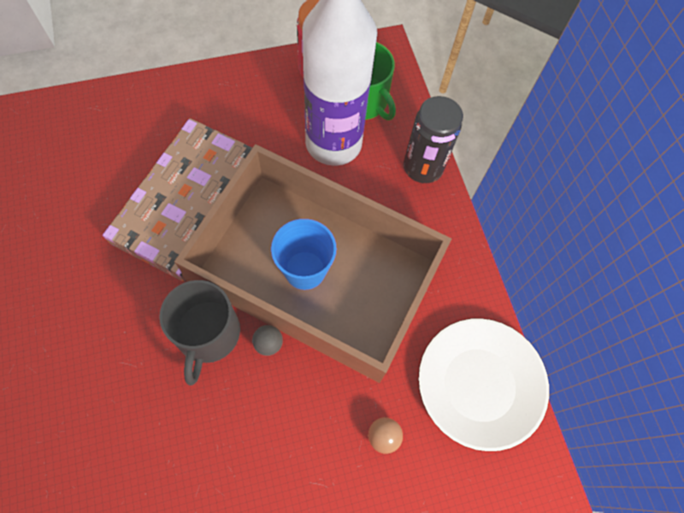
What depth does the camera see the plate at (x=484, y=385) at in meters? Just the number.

0.749

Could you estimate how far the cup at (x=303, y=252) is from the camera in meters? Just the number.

0.805

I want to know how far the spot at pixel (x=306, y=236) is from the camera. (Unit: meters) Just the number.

0.770

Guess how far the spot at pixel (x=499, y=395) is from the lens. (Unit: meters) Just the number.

0.745

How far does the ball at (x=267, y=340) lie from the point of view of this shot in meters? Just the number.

0.723

